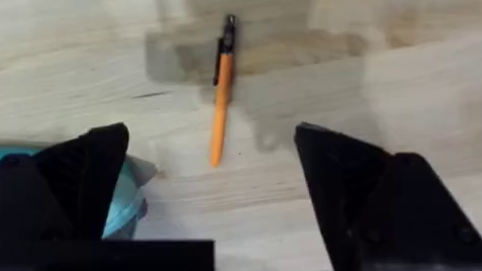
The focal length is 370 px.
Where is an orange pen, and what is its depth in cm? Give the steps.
Pixel: (222, 80)
Endpoints: (215, 166), (228, 15)
Size in pixels = sqrt((228 - 215)**2 + (166 - 15)**2) = 152 px
True size ~ 14.3 cm
Depth = focal length * true size / size in pixels = 370 * 14.3 / 152 = 34.8 cm
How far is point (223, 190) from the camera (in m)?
0.375
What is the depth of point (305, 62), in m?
0.328
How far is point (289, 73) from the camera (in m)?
0.332
